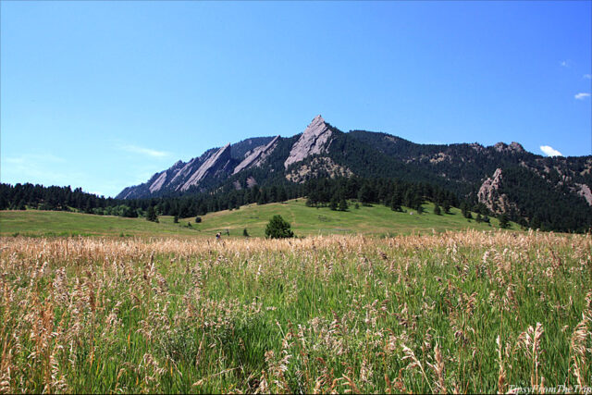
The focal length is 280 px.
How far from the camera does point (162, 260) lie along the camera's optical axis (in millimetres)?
9203

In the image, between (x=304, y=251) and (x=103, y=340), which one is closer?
(x=103, y=340)

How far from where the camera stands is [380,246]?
9.54 meters

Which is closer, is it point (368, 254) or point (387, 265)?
point (387, 265)

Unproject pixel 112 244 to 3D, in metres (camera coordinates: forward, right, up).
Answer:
(11.25, -7.40, -1.90)

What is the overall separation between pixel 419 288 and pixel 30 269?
29.6 ft

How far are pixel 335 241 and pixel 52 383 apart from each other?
27.0ft

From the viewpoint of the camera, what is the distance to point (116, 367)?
8.30 feet

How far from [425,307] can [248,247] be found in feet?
22.8

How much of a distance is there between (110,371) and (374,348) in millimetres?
2438

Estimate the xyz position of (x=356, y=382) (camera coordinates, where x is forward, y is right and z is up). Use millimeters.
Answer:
(2311, 501, -1530)

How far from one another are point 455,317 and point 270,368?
245 centimetres

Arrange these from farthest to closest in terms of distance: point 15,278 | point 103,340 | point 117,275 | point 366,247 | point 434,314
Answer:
point 366,247
point 15,278
point 117,275
point 434,314
point 103,340

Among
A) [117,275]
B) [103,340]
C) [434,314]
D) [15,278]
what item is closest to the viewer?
[103,340]

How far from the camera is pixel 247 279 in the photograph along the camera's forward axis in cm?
602

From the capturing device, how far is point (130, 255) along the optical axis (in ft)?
28.3

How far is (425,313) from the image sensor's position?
11.1ft

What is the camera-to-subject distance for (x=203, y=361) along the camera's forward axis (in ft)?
8.67

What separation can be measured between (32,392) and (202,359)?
4.16 ft

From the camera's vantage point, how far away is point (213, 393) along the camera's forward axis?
2170 millimetres

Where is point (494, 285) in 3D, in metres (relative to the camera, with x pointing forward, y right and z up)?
(4.66, 3.31, -1.47)

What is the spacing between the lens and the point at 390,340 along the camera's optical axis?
2.40 meters

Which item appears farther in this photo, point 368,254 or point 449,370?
point 368,254
